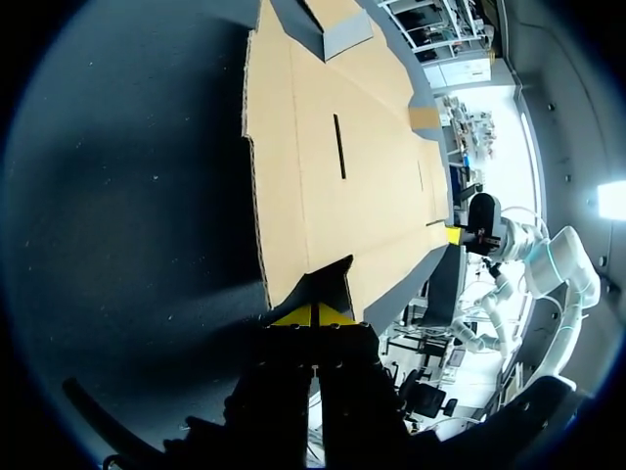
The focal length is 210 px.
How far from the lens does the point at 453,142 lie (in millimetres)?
3253

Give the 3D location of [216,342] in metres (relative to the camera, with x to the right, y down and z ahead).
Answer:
(-0.038, 0.044, 0.066)

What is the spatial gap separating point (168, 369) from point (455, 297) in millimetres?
1380

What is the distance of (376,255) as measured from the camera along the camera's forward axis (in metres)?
0.146

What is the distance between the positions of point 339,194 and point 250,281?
0.069 m

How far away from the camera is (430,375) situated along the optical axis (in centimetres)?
197.7

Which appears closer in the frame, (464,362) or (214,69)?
(214,69)

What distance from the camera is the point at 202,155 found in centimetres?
6.3

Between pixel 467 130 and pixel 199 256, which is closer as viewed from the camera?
pixel 199 256

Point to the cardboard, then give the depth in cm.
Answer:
(334,166), 11.3 cm

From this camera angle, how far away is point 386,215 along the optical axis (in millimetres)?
164

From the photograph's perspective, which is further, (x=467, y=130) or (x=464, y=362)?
(x=464, y=362)

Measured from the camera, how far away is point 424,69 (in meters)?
2.464

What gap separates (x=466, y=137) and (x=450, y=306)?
4.250m

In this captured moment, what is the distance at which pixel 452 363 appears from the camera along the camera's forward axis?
13.012ft

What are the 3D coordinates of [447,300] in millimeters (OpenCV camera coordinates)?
(830, 440, 1047)

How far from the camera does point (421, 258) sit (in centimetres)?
22.2
